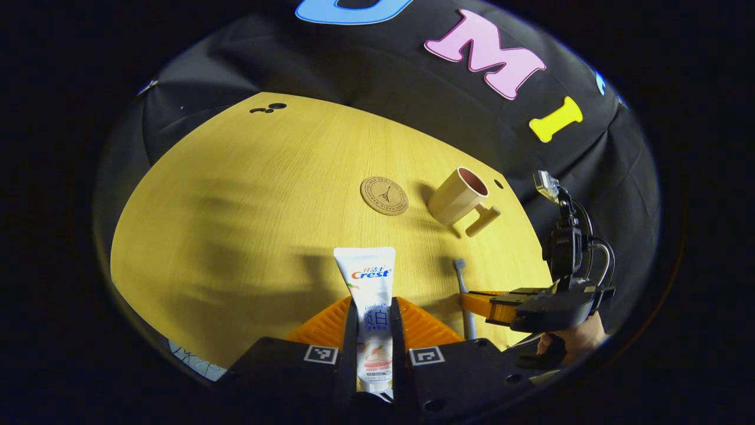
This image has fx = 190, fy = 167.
The toothpaste vs the cup, which is nearer the lens?
a: the cup
b: the toothpaste
Answer:
b
Determine the physical width of the round coaster.
a: 89 millimetres
b: 165 millimetres
Answer:
a
Distance from the cup at x=460, y=195 to the toothpaste at x=365, y=263?
a: 138 millimetres
b: 234 millimetres
Answer:
b
